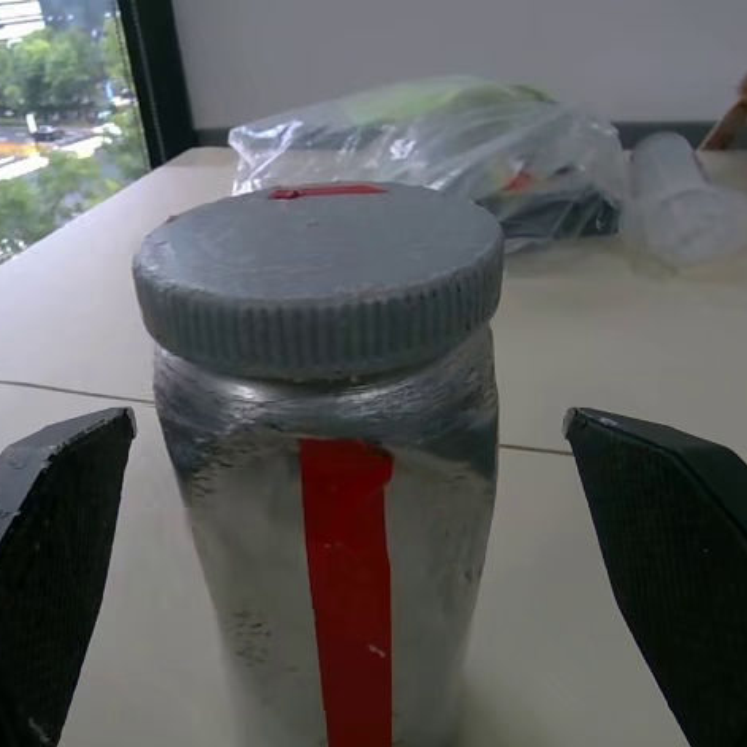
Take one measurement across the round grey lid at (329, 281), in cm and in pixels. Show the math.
Actual size ≈ 4.0 cm
Edges: (135, 281), (500, 281)
Apparent size = 500 − 135 = 365 px
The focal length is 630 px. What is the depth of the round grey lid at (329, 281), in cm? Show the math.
Depth = focal length × actual size ÷ apparent size = 630 × 4.0 ÷ 365 = 6.9 cm
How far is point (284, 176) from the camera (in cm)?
40.3
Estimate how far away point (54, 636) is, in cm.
6.9
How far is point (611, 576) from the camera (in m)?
0.085
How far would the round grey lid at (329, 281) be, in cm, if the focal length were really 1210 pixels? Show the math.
Depth = focal length × actual size ÷ apparent size = 1210 × 4.0 ÷ 365 = 13.3 cm
